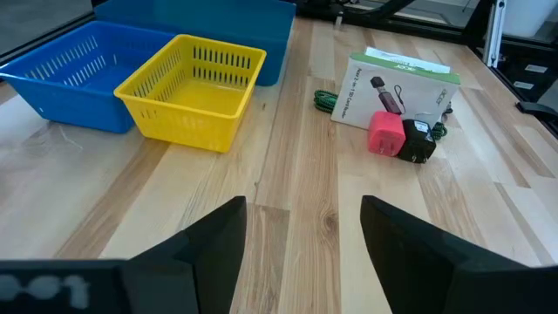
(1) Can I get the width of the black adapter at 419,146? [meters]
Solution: The true width of the black adapter at 419,146 is 0.031 m.
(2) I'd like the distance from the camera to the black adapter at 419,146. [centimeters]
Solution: The black adapter at 419,146 appears at a camera distance of 29.7 cm.
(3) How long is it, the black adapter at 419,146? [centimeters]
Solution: Judging from the image, the black adapter at 419,146 is about 4.6 cm long.
